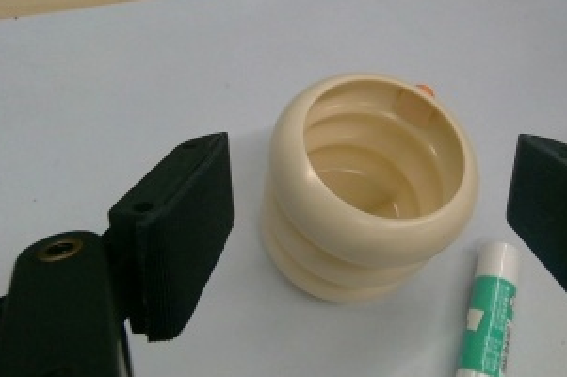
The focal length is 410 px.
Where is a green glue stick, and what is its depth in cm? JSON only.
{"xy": [490, 315], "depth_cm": 23.4}
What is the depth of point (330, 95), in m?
0.206
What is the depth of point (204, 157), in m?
0.089
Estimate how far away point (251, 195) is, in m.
0.263
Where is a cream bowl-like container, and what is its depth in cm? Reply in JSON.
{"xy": [370, 187], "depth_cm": 27.1}
